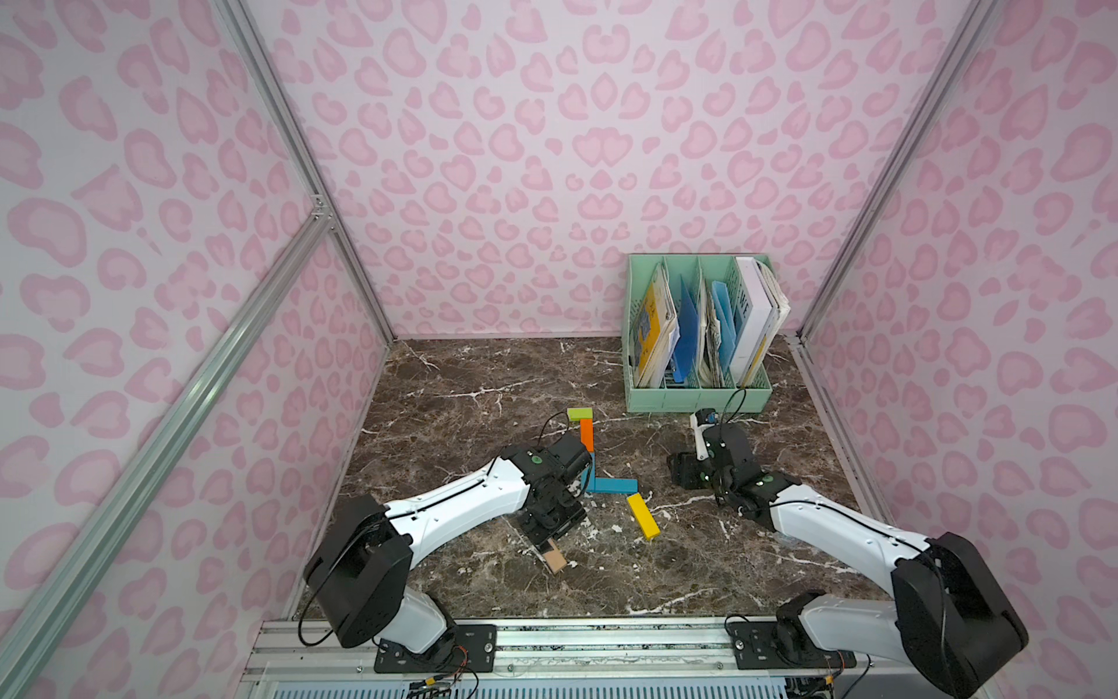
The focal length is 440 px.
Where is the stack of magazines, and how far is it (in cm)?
(709, 369), 102.8 cm
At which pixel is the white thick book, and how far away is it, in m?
(759, 333), 0.967 m
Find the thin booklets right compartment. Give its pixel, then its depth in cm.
(764, 350), 99.2 cm
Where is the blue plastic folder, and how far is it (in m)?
(683, 369), 1.144 m
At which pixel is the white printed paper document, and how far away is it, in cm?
(654, 348), 97.8 cm
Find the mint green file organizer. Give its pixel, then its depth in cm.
(698, 334), 95.8 cm
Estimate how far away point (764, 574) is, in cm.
83.0
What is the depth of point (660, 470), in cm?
97.0
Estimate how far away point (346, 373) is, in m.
1.077
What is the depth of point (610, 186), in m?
0.954
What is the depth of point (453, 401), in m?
1.097
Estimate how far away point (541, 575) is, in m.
0.831
